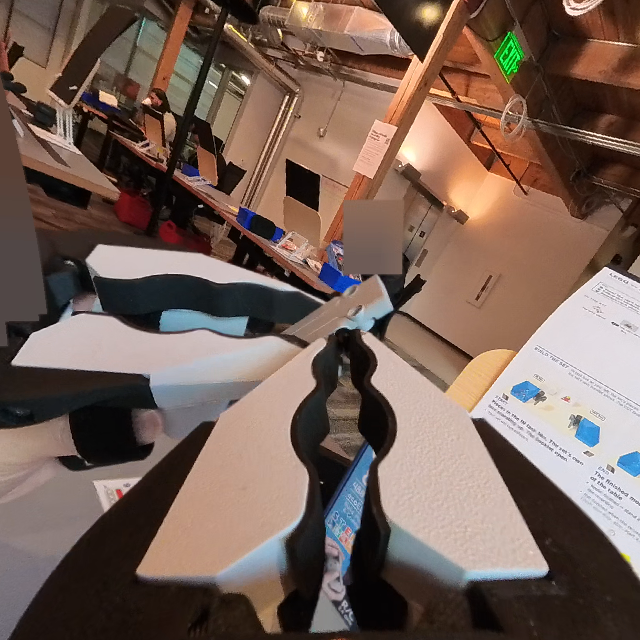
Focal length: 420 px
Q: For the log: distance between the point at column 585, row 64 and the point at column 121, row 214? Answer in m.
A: Best guess: 4.55 m.
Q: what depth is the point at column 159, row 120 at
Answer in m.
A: Looks like 4.38 m.
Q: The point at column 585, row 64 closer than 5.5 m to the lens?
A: Yes
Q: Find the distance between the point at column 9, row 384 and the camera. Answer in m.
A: About 0.13 m.
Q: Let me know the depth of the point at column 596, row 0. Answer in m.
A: That's 2.91 m.
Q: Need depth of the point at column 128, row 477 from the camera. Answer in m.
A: That's 0.50 m.
